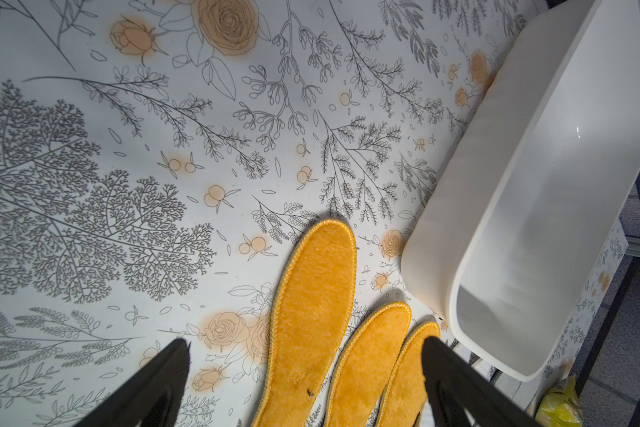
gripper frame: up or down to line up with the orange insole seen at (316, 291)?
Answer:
The gripper should go down.
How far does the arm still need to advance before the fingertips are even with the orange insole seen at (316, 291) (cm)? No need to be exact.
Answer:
Around 9 cm to go.
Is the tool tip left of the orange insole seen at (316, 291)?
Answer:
Yes.
